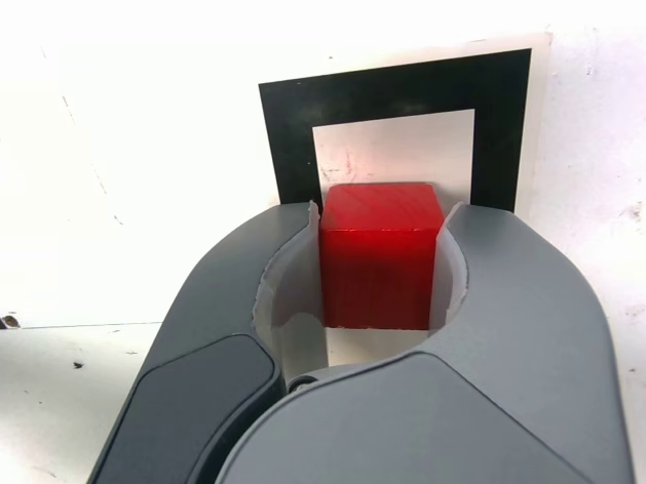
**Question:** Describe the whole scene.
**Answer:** A grey gripper reaches in from the bottom of the view, with its curved jaws on either side of a shiny red cube. Behind the cube is a thick black square outline on a white, scuffed surface. A few dark specks and marks are scattered around.

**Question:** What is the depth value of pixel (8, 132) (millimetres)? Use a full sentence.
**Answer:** Measured from the camera, pixel (8, 132) is 167 mm away.

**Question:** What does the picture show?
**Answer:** A grey gripper is positioned around a red cube on a white surface, with a black square outline behind it.

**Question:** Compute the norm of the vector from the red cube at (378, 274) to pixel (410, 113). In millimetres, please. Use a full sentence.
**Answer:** From the red cube at (378, 274) to pixel (410, 113) it is 66 mm.

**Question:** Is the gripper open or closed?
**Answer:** Partly open, around an object

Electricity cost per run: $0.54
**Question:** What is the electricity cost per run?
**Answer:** $0.54

